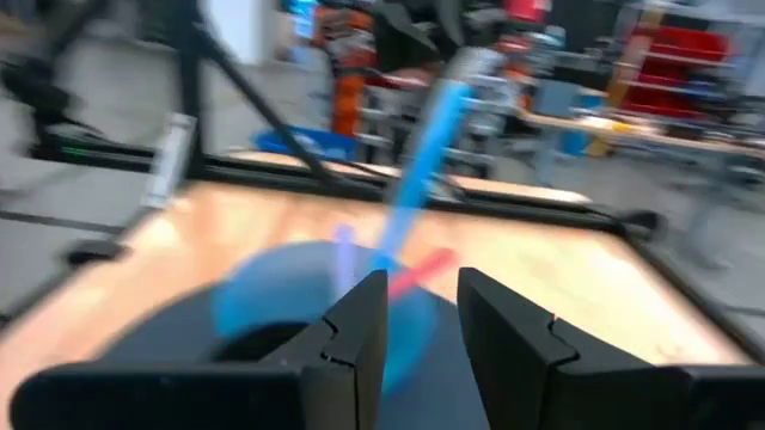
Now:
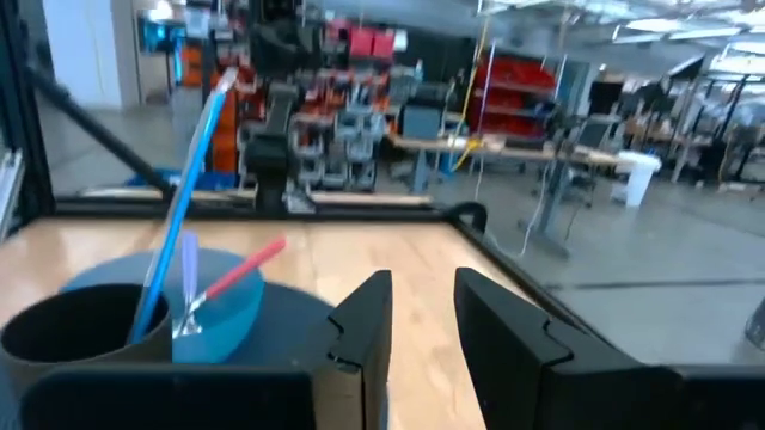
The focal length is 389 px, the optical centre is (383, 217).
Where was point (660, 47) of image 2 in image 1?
out of view
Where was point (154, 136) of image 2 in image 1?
[283, 93]
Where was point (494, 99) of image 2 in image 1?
[648, 73]
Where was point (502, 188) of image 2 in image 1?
[637, 176]
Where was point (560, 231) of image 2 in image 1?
[712, 239]
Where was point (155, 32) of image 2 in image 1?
out of view
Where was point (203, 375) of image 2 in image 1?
on the gripper
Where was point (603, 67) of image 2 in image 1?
out of view
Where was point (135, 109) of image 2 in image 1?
[268, 65]
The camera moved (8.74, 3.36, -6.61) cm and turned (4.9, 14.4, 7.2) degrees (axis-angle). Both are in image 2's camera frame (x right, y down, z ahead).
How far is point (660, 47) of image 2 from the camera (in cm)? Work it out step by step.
In image 1: out of view, so can't triangulate
Estimated depth ≈ 490.4 cm
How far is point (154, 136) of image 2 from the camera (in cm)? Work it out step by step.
In image 1: (283, 93)
Lens distortion: small
Corrected for the turn = (283, 93) rotated by (-4.9, -14.4, -7.2) degrees = (158, 138)
Shift in x = 158 - 154 = 4 px, too small to triangulate
Estimated depth ≈ 366.2 cm
